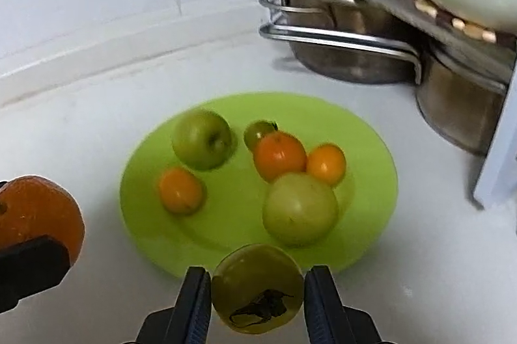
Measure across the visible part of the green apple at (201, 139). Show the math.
True size ≈ 5.2 cm
Endpoints: (177, 122), (228, 158)
Size in the image = √((228 - 177)² + (158 - 122)²) = 62 px
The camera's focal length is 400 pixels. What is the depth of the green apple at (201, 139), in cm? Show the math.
Depth = focal length × true size / size in the image = 400 × 5.2 / 62 = 33.5 cm
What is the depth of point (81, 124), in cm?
42.1
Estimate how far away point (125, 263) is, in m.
0.282
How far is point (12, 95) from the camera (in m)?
0.472
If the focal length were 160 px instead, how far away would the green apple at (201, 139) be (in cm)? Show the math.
Depth = focal length × true size / size in the image = 160 × 5.2 / 62 = 13.4 cm
